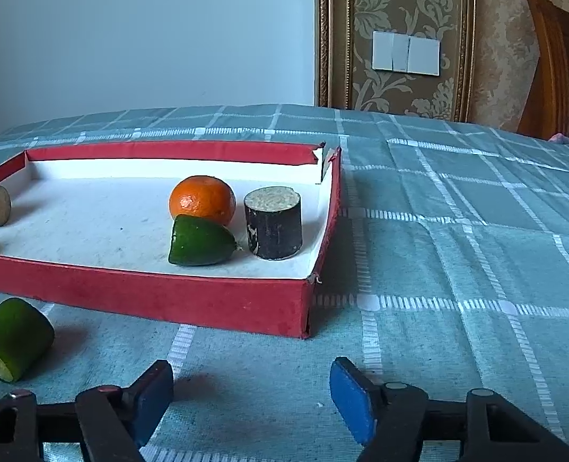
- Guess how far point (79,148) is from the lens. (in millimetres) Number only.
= 353
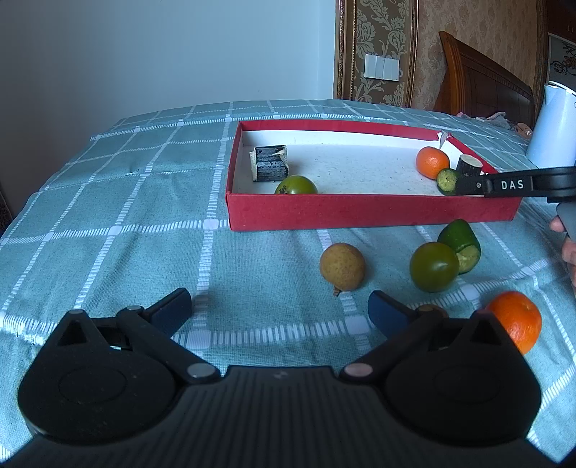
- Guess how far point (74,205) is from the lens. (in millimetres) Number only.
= 242
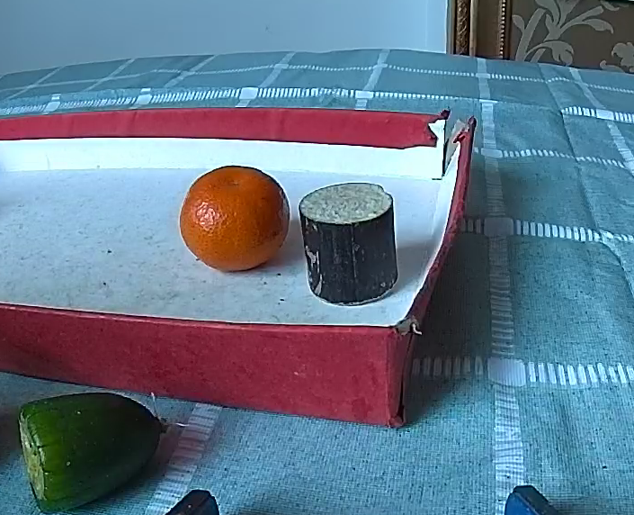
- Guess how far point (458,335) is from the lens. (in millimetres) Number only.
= 230
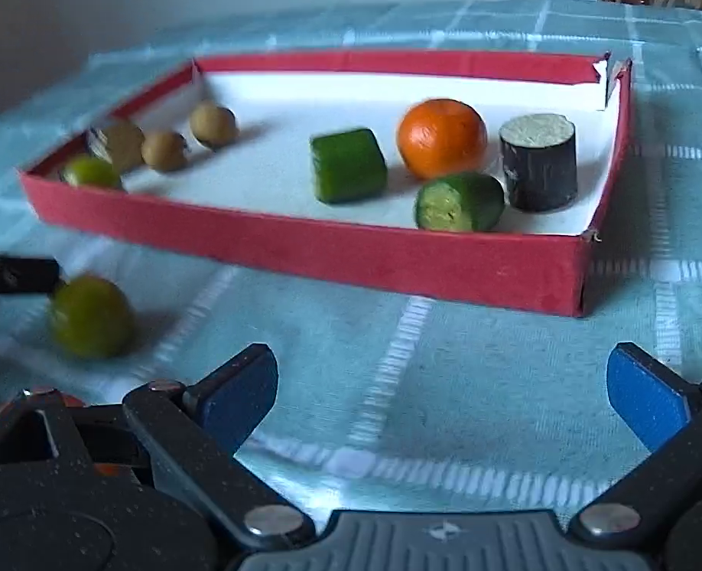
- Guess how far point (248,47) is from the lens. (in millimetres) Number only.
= 567
